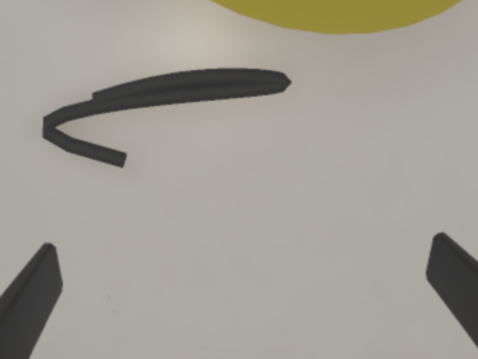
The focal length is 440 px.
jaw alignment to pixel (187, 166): 0.020 meters to the left, then 0.000 meters up
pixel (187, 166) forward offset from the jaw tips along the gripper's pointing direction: 0.083 meters
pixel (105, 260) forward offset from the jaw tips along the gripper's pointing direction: 0.084 meters
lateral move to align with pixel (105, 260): 0.062 meters to the left
